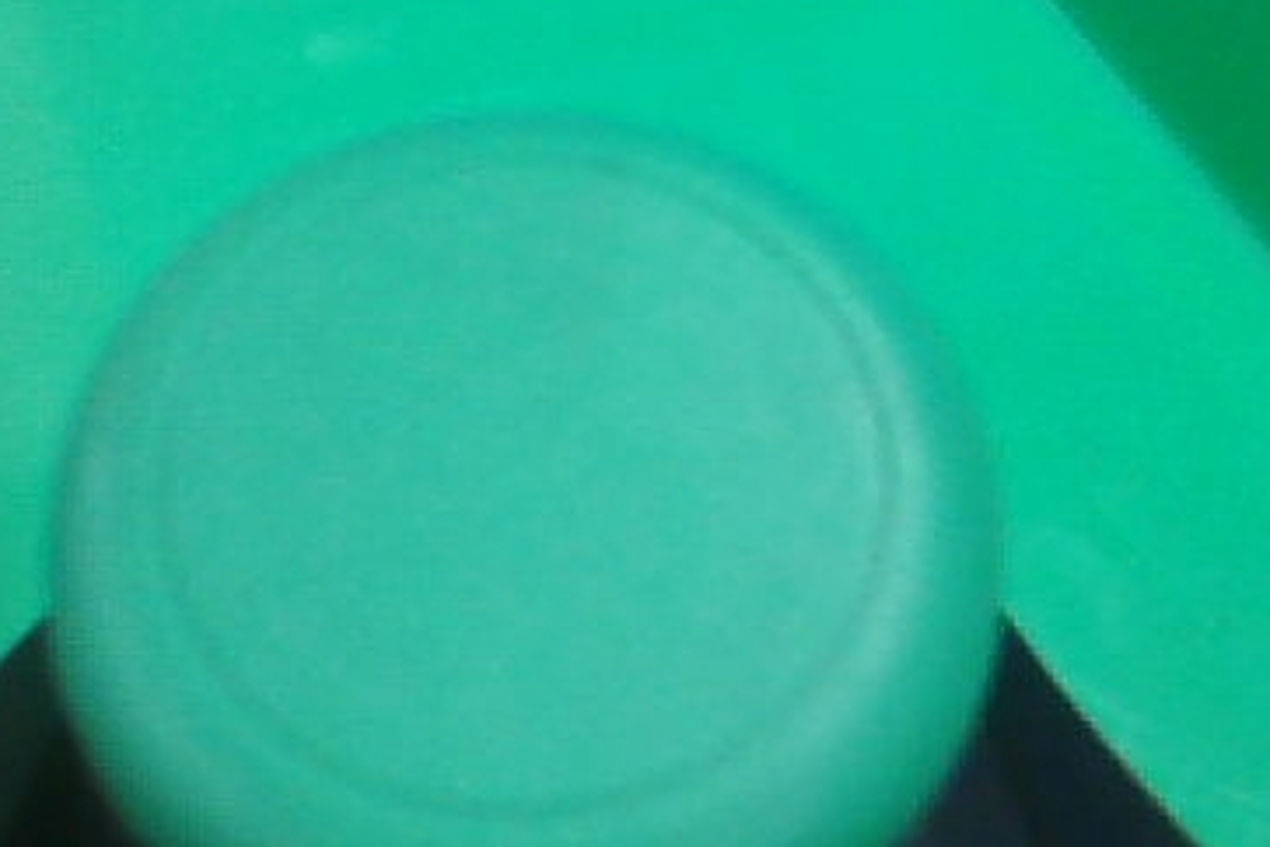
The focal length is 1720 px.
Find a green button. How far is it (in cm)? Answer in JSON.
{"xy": [526, 624], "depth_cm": 6.5}
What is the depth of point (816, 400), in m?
0.072
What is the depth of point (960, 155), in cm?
20.2
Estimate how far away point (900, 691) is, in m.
0.066
